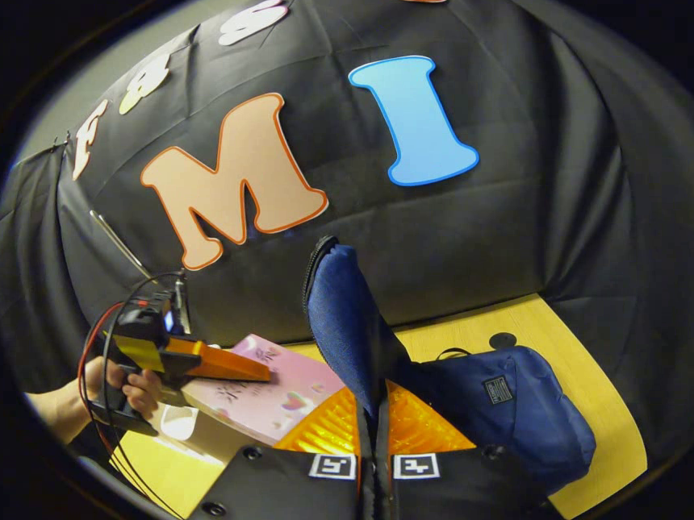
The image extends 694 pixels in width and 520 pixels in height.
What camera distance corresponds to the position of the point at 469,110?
345 mm

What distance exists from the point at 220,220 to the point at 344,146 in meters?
0.281

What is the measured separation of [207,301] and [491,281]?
2.211 ft

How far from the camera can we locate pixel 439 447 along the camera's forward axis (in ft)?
0.218

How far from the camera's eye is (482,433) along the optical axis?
0.204 m

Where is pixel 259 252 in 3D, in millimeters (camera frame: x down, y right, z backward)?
(-18, -176, -499)

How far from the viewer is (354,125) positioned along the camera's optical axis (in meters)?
0.381

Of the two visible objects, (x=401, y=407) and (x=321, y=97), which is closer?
(x=401, y=407)

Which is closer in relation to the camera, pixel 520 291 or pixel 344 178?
pixel 344 178

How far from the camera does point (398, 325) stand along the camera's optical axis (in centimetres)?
57.1

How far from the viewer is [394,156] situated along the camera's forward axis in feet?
1.308

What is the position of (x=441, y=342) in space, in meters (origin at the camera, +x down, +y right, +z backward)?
(0.192, 0.192, -0.483)

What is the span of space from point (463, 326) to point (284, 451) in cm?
53.3

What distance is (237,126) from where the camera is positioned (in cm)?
38.2

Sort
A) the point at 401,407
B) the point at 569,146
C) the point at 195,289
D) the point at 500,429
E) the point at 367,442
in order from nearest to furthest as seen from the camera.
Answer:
the point at 367,442 < the point at 401,407 < the point at 500,429 < the point at 569,146 < the point at 195,289

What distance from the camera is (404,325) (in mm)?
574

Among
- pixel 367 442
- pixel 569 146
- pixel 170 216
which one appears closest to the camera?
pixel 367 442

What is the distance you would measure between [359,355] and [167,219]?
22.34 inches

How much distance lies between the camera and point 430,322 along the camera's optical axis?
1.830 feet

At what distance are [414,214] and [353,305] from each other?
1.214 ft

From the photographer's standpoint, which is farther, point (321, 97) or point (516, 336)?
point (516, 336)

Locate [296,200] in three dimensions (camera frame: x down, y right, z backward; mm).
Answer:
(-120, -91, -444)

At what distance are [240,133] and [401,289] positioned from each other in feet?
1.547
